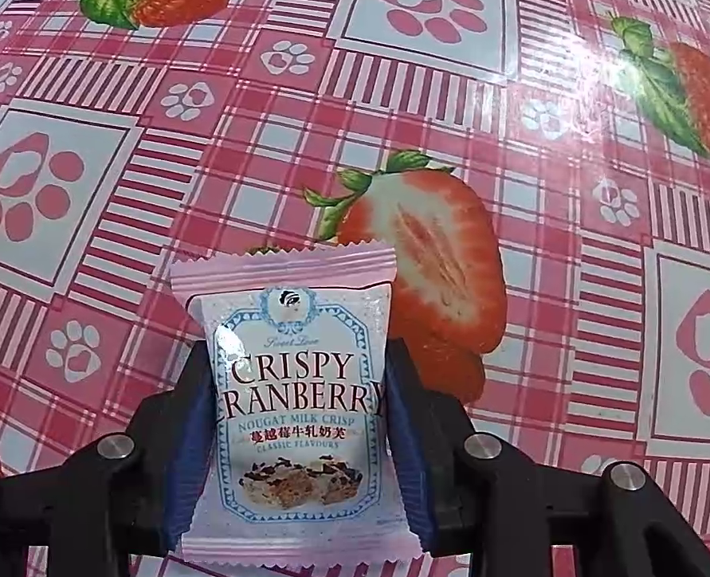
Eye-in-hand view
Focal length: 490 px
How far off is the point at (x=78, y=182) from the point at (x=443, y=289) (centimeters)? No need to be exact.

Roughly 12 cm.

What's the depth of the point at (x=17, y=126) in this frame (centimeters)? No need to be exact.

15 cm or so.

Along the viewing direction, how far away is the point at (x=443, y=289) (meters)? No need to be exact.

Somewhere near 0.14 m.

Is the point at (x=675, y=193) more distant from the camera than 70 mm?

yes

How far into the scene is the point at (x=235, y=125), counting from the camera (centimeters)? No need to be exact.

16 cm.

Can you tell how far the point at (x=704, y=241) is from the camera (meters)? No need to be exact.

Somewhere near 0.15 m.

